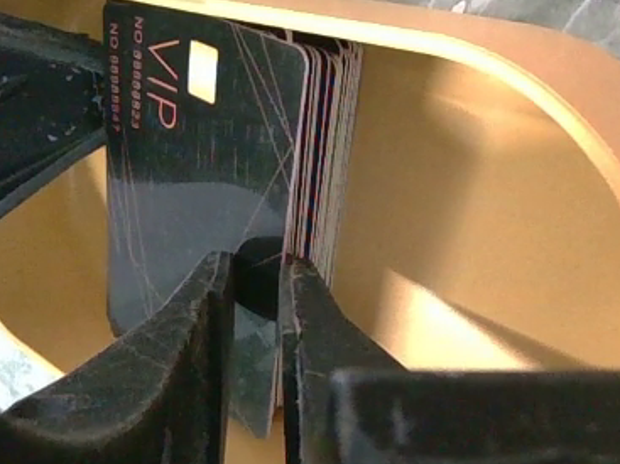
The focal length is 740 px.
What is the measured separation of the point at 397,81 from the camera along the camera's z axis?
0.146 meters

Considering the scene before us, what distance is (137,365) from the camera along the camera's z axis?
0.087 meters

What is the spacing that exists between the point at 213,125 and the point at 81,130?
0.052 metres

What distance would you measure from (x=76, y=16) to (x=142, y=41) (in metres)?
0.053

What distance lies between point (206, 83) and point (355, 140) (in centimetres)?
3.5

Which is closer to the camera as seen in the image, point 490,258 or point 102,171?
point 490,258

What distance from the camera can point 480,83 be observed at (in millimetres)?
136

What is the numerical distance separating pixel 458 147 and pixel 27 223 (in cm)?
13.9

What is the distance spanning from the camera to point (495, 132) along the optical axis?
137mm

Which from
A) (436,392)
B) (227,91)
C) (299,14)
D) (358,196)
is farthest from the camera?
(358,196)

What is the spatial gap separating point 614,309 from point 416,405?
10.9 cm

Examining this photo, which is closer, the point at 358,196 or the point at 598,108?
the point at 598,108

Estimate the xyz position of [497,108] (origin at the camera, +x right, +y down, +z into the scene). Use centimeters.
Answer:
(3.5, -2.3, 13.5)

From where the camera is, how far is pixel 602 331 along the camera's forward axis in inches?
5.26

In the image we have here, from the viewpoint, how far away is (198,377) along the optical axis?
0.084 m

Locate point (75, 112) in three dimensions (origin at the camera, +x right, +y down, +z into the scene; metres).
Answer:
(-0.058, -0.029, 0.176)

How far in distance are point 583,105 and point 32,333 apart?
162 mm

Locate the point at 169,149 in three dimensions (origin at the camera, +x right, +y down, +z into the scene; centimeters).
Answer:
(-3.0, -1.8, 15.4)

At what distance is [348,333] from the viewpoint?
0.099 metres

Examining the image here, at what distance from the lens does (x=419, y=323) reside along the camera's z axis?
0.526 ft

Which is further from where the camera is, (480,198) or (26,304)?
(26,304)

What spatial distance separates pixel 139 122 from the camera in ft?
0.524

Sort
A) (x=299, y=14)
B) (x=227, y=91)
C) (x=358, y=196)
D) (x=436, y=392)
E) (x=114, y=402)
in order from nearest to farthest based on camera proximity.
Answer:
(x=436, y=392) → (x=114, y=402) → (x=299, y=14) → (x=227, y=91) → (x=358, y=196)
